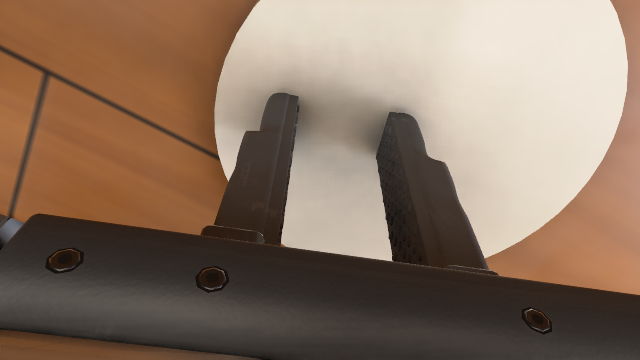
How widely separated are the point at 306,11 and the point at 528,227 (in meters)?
0.132

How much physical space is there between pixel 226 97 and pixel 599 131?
138 mm

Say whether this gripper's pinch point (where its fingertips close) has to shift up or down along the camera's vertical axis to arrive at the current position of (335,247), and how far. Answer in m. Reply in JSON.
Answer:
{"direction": "down", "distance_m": 0.051}

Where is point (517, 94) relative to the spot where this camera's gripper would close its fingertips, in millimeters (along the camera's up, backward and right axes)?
(10, 8, 62)

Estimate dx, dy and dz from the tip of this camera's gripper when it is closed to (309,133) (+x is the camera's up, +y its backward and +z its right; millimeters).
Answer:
(-2, -2, -11)

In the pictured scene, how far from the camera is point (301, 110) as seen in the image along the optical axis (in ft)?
0.484

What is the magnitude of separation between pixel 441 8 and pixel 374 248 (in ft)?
0.349

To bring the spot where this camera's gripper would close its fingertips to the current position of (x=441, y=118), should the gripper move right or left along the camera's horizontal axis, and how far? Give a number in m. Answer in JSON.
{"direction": "right", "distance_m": 0.037}

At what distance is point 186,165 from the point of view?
17.2 centimetres

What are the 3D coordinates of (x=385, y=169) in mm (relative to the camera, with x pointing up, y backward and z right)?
(4, -139, 22)

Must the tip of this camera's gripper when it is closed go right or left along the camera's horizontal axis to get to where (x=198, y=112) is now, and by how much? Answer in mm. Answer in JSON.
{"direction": "left", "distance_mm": 54}

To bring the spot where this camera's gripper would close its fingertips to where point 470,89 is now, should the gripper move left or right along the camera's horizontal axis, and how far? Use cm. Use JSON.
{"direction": "right", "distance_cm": 4.5}

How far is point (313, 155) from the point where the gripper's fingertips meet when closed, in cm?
1.6

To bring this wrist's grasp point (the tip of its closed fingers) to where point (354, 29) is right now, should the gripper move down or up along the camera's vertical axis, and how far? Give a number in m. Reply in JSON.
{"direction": "up", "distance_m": 0.028}

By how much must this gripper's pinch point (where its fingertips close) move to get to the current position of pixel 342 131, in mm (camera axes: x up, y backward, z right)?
(-2, -1, 1)

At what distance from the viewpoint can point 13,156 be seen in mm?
171

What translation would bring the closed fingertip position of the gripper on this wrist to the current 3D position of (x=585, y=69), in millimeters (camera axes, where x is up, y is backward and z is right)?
(18, 14, 82)

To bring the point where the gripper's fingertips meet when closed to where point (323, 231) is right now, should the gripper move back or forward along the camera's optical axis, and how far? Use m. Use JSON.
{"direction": "forward", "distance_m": 0.032}

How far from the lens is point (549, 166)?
161 millimetres

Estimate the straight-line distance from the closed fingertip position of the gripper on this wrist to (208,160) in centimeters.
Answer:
5.8
